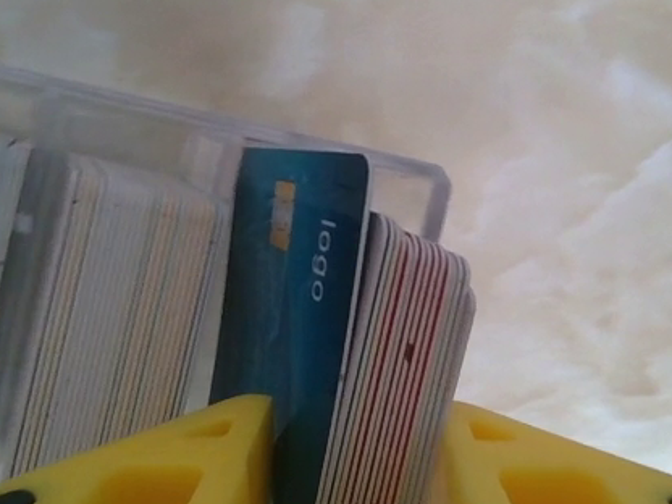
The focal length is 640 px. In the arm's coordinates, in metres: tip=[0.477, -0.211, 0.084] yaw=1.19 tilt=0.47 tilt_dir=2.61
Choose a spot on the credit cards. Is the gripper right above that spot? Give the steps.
Credit cards: pixel (301, 289)
Where the gripper would land: (351, 429)
Offset right in the picture ≈ -0.007 m
Offset up in the picture ≈ 0.021 m
Picture right, in the arm's axes = (cos(yaw), sin(yaw)) = (cos(1.19), sin(1.19)) = (0.372, 0.928)
Picture up, in the arm's axes = (-sin(yaw), cos(yaw)) = (-0.928, 0.372)
Move = offset right × picture right + offset up × picture up = -0.007 × (0.372, 0.928) + 0.021 × (-0.928, 0.372) = (-0.022, 0.001) m
Goal = tip + move = (0.477, -0.211) + (-0.022, 0.001) = (0.455, -0.210) m
Distance to move = √((-0.022)² + 0.001²) = 0.022 m
Lined up (within 0.02 m)? 0.022 ≥ 0.02, so no
